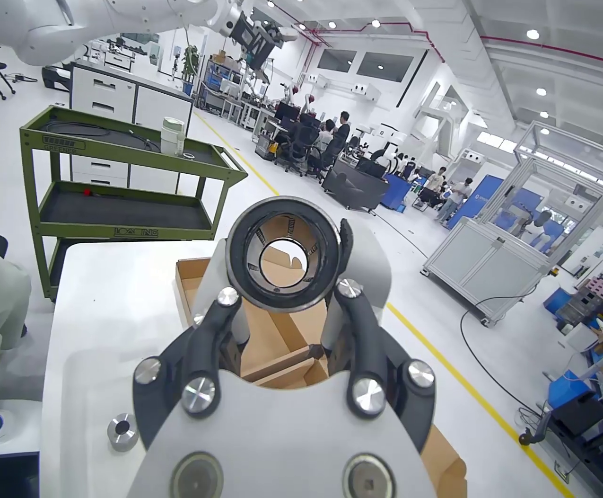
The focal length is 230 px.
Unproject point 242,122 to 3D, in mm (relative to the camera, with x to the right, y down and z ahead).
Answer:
(-1557, -3305, 5726)

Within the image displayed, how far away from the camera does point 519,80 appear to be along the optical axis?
4.146 m

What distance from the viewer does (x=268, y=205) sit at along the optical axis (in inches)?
4.16

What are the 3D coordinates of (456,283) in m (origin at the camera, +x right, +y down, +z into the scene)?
(1.874, 0.424, 2.755)

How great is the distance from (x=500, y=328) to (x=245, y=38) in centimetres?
346.8

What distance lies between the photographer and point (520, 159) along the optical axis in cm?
240.7

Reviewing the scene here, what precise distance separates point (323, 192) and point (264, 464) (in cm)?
437.6

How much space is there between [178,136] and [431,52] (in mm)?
7076

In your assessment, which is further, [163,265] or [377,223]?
[377,223]

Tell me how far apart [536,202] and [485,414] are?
2.358 meters

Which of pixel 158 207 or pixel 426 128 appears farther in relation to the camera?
pixel 426 128

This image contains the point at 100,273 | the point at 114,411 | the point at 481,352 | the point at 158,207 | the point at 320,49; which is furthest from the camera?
the point at 320,49

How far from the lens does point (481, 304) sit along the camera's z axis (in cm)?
255.3

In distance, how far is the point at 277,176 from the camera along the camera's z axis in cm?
383.8

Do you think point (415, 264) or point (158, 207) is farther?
point (415, 264)

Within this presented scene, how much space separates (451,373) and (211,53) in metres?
7.521

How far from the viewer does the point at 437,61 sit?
499.6 cm

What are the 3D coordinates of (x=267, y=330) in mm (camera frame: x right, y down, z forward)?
(-89, 205, 581)

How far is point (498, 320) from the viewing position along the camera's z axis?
2.641m

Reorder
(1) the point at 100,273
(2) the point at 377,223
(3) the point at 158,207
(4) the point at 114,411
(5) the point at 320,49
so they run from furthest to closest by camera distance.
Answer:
(5) the point at 320,49, (2) the point at 377,223, (3) the point at 158,207, (1) the point at 100,273, (4) the point at 114,411

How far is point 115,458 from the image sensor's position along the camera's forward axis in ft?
0.990

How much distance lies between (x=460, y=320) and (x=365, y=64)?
7.070 m

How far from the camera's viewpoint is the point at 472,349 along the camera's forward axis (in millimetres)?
1995
